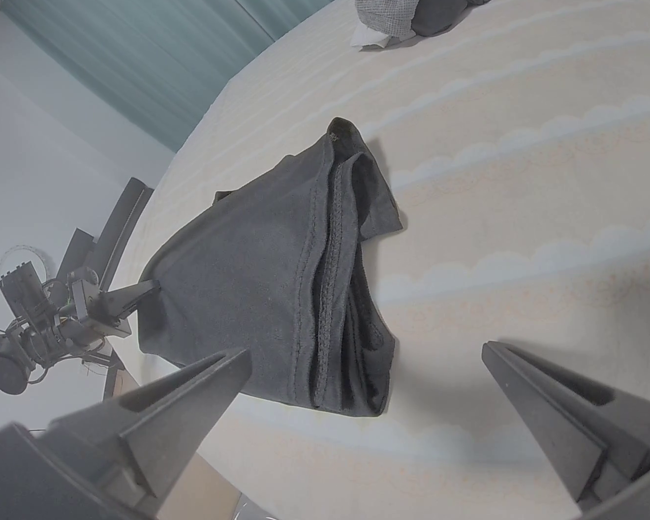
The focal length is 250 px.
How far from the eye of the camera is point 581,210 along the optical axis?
0.082 meters

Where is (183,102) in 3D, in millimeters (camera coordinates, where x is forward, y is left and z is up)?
(1716, 1193, 1219)

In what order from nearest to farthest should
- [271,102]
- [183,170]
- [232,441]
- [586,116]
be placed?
1. [586,116]
2. [232,441]
3. [271,102]
4. [183,170]

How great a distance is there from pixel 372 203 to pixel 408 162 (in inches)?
1.78

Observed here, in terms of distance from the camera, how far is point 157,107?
5.770ft

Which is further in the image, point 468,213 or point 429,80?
point 429,80

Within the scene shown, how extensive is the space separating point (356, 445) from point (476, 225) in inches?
5.15

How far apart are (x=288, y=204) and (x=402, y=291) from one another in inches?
3.90

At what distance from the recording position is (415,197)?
150 mm

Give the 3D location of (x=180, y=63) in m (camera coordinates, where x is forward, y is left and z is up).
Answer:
(1.385, 1.087, 1.335)

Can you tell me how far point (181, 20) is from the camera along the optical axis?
3.556 feet

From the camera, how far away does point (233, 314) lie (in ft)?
0.628

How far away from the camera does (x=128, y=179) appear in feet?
6.402

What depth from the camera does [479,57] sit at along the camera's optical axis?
15.2cm

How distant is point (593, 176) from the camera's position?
80 mm

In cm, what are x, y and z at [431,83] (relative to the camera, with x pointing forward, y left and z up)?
(17.8, -9.1, 15.4)

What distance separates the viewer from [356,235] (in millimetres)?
139

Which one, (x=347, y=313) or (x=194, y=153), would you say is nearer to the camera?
(x=347, y=313)

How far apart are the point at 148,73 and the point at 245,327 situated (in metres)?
2.335

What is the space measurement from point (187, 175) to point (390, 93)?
2.001 ft

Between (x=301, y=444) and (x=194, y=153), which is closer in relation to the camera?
(x=301, y=444)

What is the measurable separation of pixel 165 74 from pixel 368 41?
2.068 metres

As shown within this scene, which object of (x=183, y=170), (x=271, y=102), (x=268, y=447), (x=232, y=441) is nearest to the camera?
(x=268, y=447)
